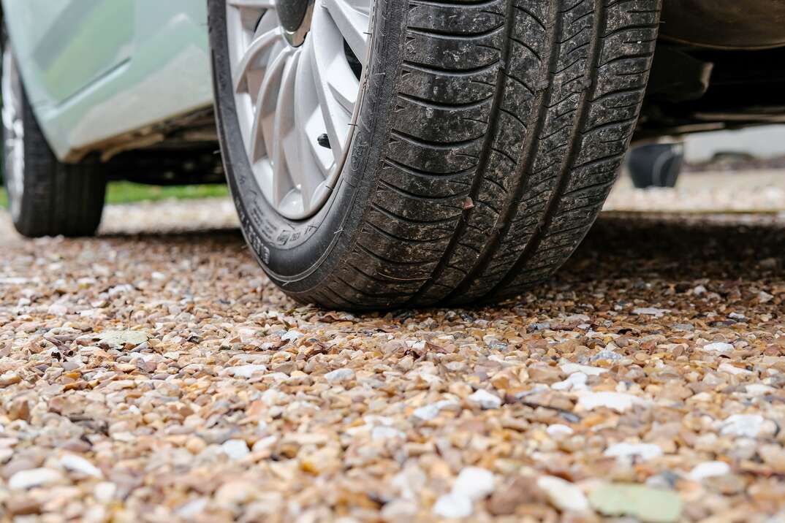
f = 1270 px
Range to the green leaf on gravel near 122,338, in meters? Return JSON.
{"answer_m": 0.914}
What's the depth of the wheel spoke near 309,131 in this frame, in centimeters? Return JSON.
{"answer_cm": 95.6}
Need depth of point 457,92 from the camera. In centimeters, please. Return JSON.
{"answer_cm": 81.3}
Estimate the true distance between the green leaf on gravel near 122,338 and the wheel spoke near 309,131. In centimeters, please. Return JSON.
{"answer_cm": 20.7}
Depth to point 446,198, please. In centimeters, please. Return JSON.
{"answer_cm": 84.3}
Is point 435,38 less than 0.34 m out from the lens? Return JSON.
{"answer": false}
